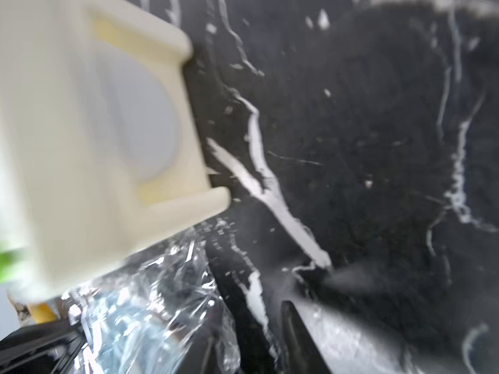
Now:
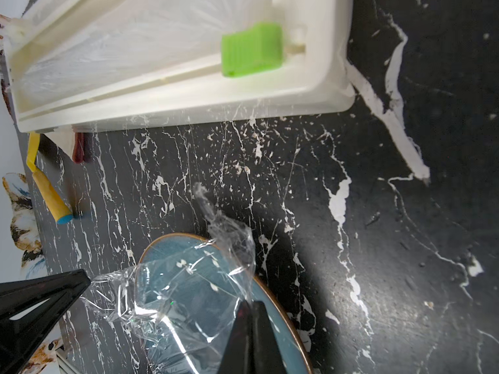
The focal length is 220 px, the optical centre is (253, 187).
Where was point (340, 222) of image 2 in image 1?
[264, 324]
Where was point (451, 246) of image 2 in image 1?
[384, 353]
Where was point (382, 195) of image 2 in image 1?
[290, 289]
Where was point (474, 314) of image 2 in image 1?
out of view
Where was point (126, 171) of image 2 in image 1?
hidden
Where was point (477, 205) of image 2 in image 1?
[394, 297]
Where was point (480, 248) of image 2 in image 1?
[419, 356]
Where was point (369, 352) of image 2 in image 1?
out of view
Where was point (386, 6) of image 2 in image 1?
[228, 82]
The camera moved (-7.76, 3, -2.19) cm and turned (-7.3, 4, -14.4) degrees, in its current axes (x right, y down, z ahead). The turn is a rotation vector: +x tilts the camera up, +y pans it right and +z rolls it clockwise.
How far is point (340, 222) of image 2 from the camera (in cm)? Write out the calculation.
Match in image 1: (264, 324)
Lens distortion: small, but non-square pixels can throw off triangulation
Estimated depth ≈ 15.0 cm
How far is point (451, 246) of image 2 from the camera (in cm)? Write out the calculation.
Match in image 1: (384, 353)
Lens distortion: small, but non-square pixels can throw off triangulation
Estimated depth ≈ 11.9 cm
